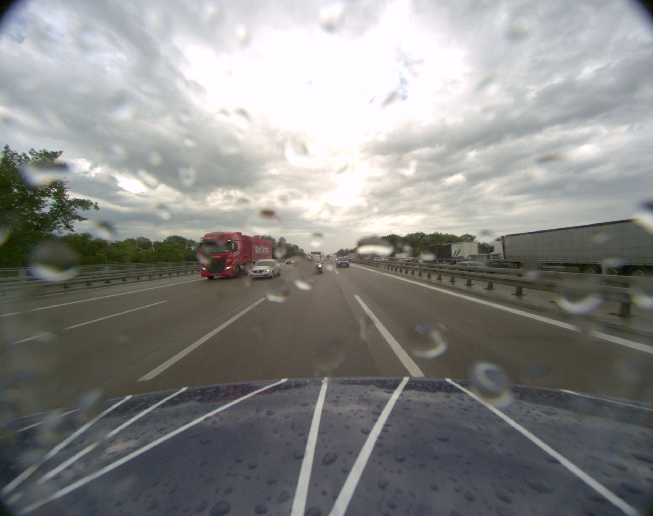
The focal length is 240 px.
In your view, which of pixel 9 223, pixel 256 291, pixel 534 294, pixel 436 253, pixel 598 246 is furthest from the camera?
pixel 436 253

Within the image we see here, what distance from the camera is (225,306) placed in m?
8.27

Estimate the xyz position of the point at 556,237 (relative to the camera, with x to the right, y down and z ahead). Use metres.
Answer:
(19.20, -1.74, 19.82)

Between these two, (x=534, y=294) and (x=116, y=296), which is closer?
(x=534, y=294)

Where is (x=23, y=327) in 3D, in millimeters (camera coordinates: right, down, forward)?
(-8176, 1866, 6355)

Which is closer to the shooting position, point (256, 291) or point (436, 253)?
point (256, 291)

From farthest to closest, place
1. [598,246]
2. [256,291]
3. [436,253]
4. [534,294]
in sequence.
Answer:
[436,253]
[598,246]
[256,291]
[534,294]

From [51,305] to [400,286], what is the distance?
15273mm

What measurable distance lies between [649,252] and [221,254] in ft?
90.5

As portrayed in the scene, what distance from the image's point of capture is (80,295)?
12.5 metres

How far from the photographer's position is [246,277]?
2027 centimetres

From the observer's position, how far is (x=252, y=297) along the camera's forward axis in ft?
33.4

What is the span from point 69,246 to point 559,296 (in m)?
62.4

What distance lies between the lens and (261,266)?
59.1 feet

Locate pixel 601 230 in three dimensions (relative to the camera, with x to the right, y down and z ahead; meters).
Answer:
(19.19, -1.90, 16.53)

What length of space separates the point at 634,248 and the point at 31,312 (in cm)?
3058

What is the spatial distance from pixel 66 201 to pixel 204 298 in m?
25.2

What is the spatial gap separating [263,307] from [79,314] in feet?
19.7

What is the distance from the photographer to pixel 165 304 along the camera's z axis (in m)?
9.01

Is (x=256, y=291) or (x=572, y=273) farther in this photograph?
(x=572, y=273)

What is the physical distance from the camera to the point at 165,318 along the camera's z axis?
22.4 feet

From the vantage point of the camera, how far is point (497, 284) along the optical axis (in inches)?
324

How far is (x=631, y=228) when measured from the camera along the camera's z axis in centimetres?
1491
